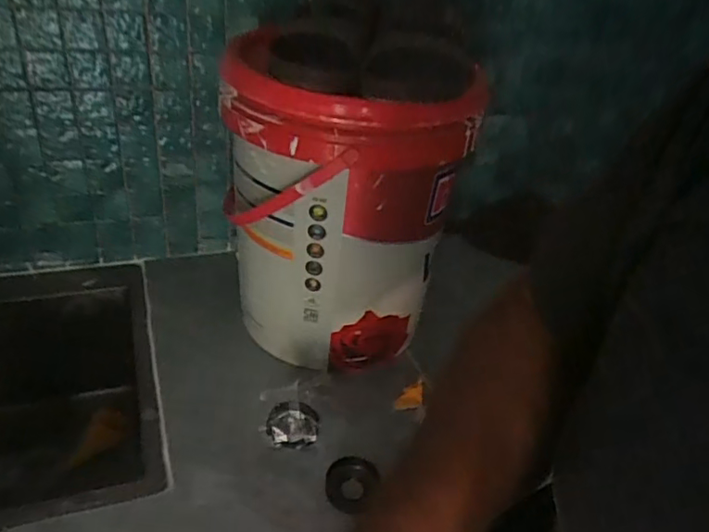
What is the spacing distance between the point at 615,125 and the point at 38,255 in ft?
3.612

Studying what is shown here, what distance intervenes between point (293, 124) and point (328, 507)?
40.1 cm

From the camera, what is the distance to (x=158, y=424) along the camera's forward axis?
70.2cm

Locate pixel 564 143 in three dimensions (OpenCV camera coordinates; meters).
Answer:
(0.413, -0.241, 1.144)

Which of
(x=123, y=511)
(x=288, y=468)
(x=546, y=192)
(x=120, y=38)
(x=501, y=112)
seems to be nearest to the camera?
(x=123, y=511)

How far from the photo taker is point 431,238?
2.385 ft

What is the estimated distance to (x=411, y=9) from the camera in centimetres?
61.3

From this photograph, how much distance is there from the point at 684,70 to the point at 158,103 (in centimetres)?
108.3

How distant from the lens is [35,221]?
0.863m

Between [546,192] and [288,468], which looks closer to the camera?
[288,468]

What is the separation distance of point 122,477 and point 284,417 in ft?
1.319

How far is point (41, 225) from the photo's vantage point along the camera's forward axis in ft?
2.851

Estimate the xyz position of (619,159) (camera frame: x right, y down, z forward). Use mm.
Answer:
(563, -226, 1239)

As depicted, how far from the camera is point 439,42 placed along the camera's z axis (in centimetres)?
75.5

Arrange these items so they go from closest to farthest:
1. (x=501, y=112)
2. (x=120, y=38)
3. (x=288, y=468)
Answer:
(x=288, y=468) → (x=120, y=38) → (x=501, y=112)

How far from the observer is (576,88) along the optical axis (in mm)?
1138

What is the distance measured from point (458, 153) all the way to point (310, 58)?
206mm

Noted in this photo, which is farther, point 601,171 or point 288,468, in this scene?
point 601,171

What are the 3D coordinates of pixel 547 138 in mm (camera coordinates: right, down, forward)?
(368, -243, 1111)

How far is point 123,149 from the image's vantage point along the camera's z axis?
84.3cm

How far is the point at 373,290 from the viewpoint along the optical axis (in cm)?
71.5

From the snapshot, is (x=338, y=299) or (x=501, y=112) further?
(x=501, y=112)

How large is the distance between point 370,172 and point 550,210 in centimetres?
71.6
